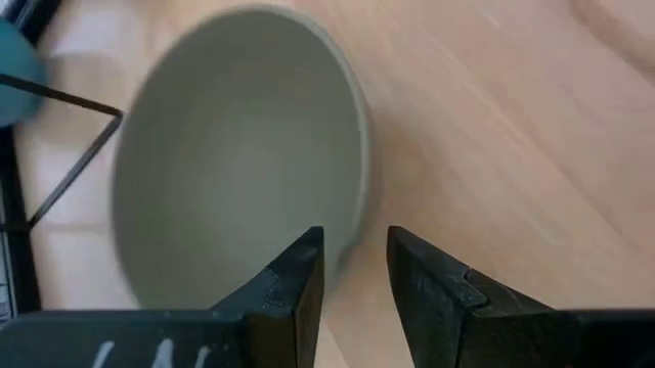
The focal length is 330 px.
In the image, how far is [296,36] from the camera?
0.149m

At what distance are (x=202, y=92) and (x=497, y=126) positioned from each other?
0.158 meters

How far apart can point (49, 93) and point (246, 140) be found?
218 mm

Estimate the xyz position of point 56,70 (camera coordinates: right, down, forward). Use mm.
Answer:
(-333, -143, 398)

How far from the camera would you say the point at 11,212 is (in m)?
0.386

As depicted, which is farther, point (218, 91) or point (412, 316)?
point (218, 91)

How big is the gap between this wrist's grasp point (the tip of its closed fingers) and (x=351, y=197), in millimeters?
62

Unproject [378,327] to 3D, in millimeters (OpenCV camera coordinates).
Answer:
(25, 74, 173)

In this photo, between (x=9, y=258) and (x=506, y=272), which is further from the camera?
(x=9, y=258)

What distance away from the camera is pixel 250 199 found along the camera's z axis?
20.2 cm

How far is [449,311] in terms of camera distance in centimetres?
6.7

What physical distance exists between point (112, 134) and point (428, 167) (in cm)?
30.8

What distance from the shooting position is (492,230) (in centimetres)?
15.3

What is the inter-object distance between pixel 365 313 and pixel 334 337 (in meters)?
0.024

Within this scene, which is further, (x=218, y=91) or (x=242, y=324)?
(x=218, y=91)

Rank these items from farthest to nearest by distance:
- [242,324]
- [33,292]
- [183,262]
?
[33,292], [183,262], [242,324]

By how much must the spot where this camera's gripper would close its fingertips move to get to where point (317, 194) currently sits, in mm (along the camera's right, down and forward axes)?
(-17, -15, 75)

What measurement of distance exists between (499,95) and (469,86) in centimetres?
1.5

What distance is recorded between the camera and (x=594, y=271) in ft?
0.436

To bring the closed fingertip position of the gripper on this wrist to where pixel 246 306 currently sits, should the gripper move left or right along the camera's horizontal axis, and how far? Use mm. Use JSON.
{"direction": "left", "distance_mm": 25}

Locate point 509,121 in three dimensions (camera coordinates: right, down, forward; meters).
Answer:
(0.084, -0.031, 0.155)

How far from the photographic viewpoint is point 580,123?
14.1 cm

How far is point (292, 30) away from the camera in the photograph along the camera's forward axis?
148mm

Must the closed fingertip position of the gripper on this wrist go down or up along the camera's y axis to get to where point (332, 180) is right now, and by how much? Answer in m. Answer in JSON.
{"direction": "up", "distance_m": 0.023}

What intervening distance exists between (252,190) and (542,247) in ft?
0.506

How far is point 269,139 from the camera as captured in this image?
19.9cm

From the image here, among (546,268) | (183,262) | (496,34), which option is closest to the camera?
(546,268)
